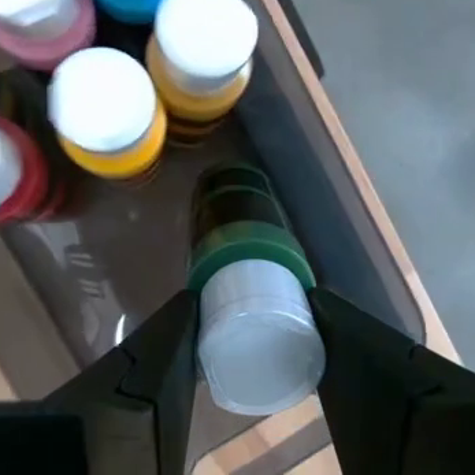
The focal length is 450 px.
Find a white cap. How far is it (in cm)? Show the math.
Location: (259, 342)
Edges: (229, 264), (281, 410)
Apparent size = sqrt((281 - 229)^2 + (410 - 264)^2) = 155 px
Real size ≈ 3.2 cm
Distance = focal length * real size / apparent size = 450 * 3.2 / 155 = 9.3 cm
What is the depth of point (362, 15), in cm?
112.6
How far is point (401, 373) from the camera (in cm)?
6.4
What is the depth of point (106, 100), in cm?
11.2
